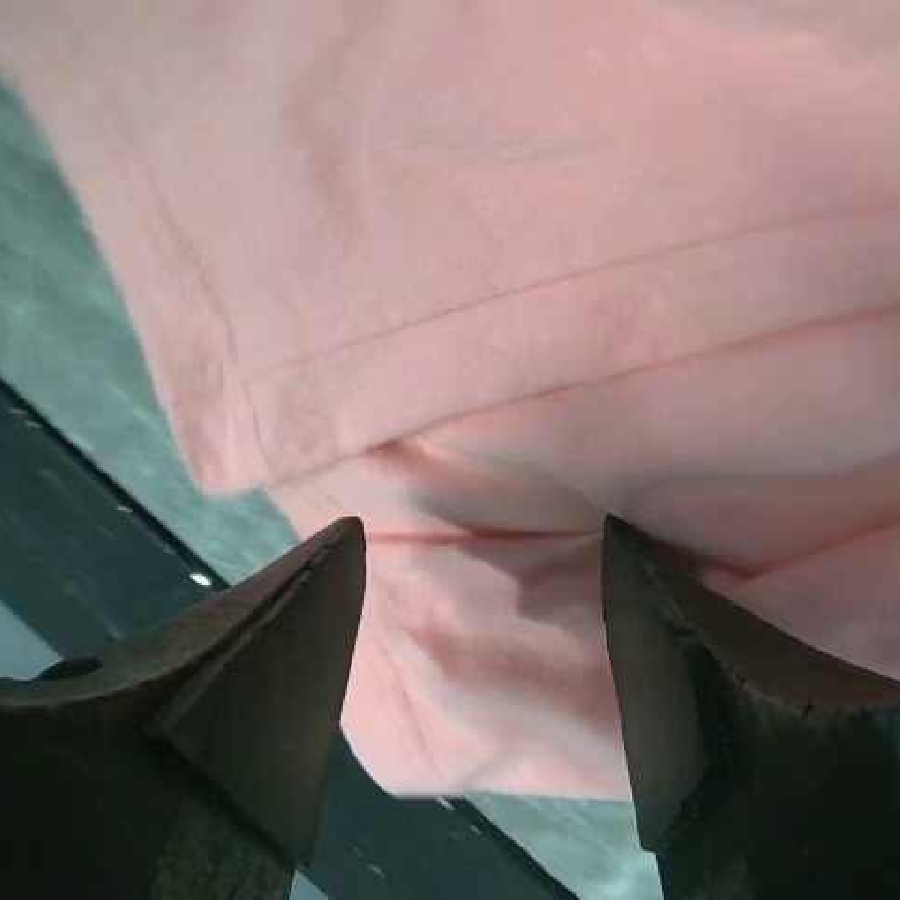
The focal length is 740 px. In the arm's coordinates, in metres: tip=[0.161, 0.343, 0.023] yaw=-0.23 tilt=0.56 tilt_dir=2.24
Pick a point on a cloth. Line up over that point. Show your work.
Cloth: pixel (486, 276)
Spot straight below the gripper: (524, 488)
Offset right in the picture ≈ -0.010 m
Offset up in the picture ≈ 0.046 m
Picture right, in the arm's axes = (cos(yaw), sin(yaw)) = (cos(-0.23), sin(-0.23)) = (0.974, -0.228)
Picture up, in the arm's axes = (-sin(yaw), cos(yaw)) = (0.228, 0.974)
Move = offset right · picture right + offset up · picture up = -0.010 · (0.974, -0.228) + 0.046 · (0.228, 0.974) = (0.001, 0.047) m
Goal = tip + move = (0.161, 0.343) + (0.001, 0.047) = (0.162, 0.390) m
Distance to move = √(0.001² + 0.047²) = 0.047 m
Lined up to begin with (within 0.02 m)? 0.047 ≥ 0.02, so no
